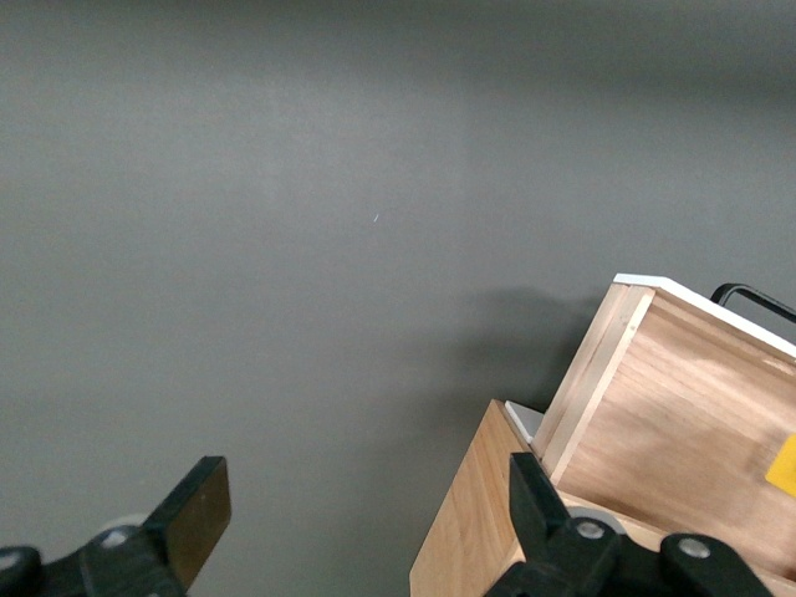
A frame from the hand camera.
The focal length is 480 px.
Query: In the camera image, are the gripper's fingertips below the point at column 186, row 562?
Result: No.
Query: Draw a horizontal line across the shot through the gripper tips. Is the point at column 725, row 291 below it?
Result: No.
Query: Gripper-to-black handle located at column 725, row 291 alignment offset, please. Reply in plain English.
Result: The sideways and vertical offset from the gripper's axis to the black handle located at column 725, row 291 is 29 centimetres right and 5 centimetres up.
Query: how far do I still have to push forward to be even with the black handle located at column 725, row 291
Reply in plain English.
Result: The approach-axis offset between the TCP and the black handle located at column 725, row 291 is 26 centimetres.
